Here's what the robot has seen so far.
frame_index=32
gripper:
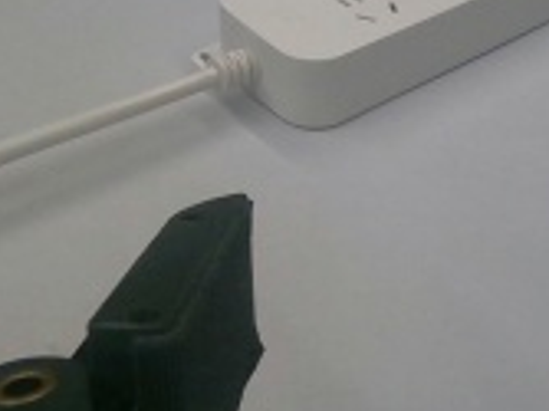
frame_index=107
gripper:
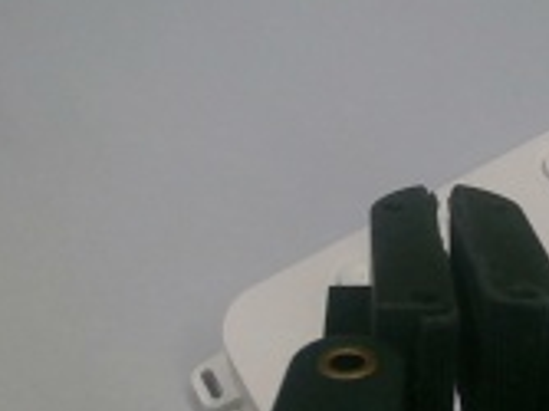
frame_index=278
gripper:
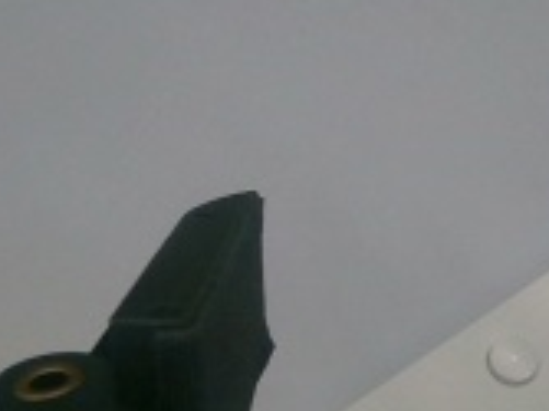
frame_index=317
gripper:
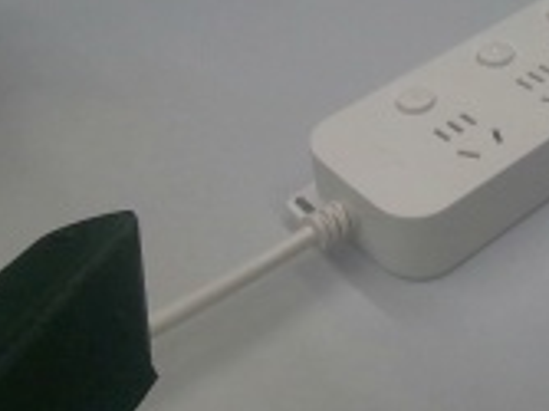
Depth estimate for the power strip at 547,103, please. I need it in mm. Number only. 252
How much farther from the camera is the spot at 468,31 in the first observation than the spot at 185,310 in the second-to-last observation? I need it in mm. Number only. 215
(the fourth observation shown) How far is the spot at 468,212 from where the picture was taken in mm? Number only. 233
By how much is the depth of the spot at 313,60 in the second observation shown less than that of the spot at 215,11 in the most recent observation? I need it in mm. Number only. 77
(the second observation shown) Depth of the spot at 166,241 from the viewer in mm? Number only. 276
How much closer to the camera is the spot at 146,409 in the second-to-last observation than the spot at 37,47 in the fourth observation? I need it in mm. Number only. 343
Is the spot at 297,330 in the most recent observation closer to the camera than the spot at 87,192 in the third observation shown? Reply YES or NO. YES
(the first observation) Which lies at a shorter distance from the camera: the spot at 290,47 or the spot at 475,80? spot at 290,47
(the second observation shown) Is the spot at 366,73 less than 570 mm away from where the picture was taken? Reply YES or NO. YES
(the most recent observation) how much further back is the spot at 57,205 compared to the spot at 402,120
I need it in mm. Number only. 51
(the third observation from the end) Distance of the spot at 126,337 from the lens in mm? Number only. 253
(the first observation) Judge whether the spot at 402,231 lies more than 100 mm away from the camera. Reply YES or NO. YES
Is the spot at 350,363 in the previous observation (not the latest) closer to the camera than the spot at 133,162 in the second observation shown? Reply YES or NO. YES
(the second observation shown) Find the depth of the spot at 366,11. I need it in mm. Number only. 352
